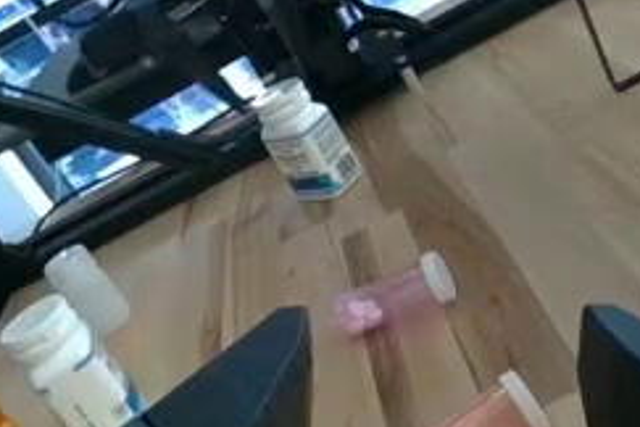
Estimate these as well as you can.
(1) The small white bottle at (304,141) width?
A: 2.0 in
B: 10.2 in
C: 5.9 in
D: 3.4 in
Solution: A: 2.0 in
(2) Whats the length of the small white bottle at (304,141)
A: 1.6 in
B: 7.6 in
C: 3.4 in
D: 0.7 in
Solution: C: 3.4 in
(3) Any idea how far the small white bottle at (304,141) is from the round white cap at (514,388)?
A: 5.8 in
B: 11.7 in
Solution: B: 11.7 in
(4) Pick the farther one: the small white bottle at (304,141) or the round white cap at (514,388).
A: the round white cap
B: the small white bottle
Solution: B: the small white bottle
